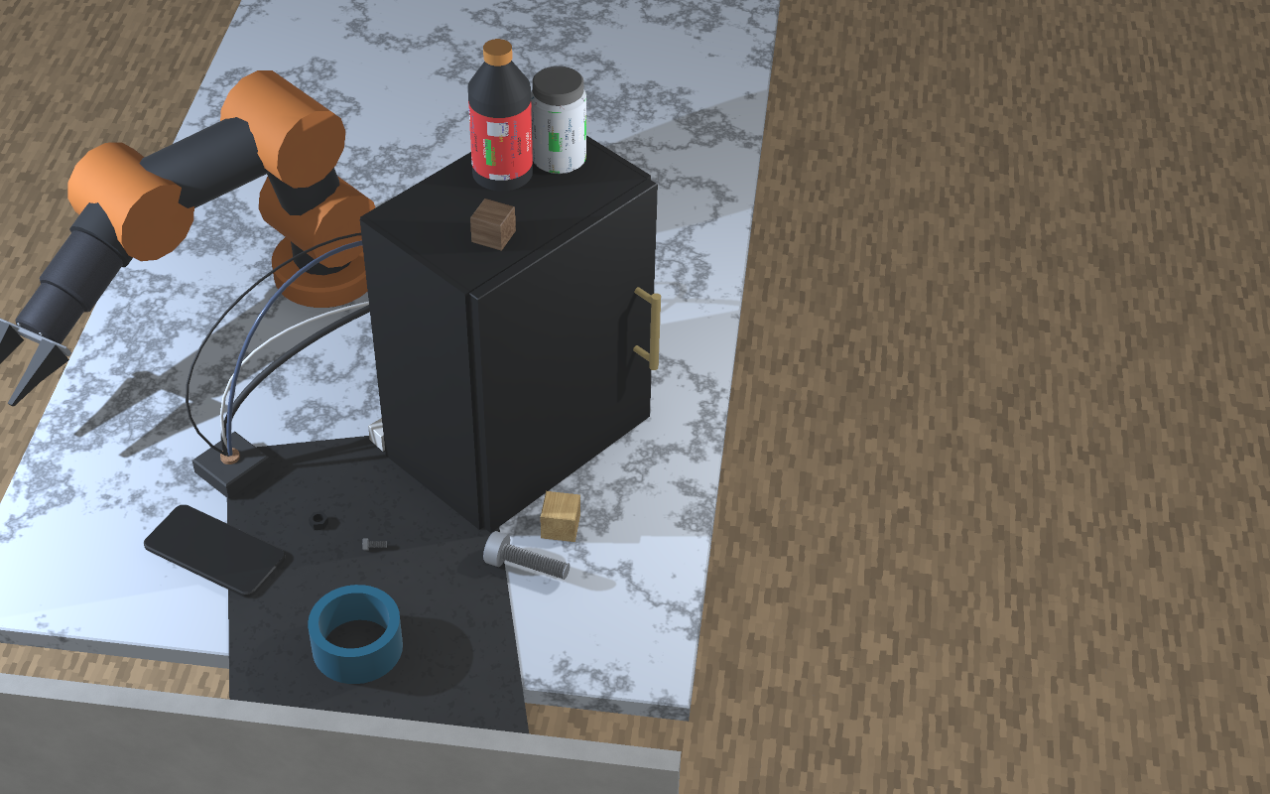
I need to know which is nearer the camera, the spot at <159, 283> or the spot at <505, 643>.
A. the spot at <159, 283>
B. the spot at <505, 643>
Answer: B. the spot at <505, 643>
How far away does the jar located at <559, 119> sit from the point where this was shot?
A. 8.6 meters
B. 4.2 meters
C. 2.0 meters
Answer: C. 2.0 meters
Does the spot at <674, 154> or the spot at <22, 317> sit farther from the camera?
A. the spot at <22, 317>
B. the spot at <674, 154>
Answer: B. the spot at <674, 154>
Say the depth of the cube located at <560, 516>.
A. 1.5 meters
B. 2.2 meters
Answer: B. 2.2 meters
